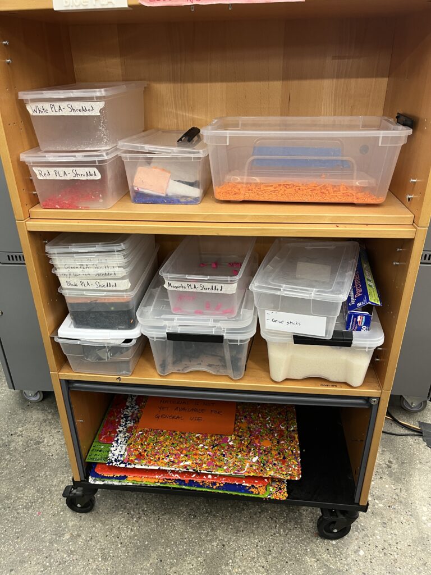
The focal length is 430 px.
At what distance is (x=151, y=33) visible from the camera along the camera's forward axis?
1102 mm

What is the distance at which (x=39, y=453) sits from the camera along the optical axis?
1504 mm

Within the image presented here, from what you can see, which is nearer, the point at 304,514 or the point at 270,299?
the point at 270,299

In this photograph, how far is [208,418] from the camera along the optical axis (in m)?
1.37

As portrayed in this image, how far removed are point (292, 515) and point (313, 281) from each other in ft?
2.46

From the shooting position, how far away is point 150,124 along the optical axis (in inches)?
47.4

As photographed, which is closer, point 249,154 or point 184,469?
point 249,154

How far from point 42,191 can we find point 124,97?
30cm

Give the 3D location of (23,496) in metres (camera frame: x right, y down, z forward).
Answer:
(-0.61, 0.66, 1.35)

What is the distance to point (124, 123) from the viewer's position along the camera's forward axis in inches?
40.9

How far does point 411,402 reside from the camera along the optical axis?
63.7 inches

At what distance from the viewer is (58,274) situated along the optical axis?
40.6 inches

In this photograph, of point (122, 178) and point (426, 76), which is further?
point (122, 178)

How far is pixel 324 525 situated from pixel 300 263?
29.2 inches

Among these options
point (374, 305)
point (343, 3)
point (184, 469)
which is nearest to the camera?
point (343, 3)

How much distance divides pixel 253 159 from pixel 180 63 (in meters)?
0.40

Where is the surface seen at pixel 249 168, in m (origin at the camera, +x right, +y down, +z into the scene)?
(0.08, -0.27, 0.95)

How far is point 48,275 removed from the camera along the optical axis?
106 cm

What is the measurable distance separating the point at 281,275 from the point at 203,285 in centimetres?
19

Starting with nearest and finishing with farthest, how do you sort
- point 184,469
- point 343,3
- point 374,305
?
point 343,3 → point 374,305 → point 184,469

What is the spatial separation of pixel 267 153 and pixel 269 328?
399 millimetres

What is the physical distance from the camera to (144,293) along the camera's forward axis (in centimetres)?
119

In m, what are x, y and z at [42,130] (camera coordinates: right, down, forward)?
(-0.39, -0.35, 0.95)
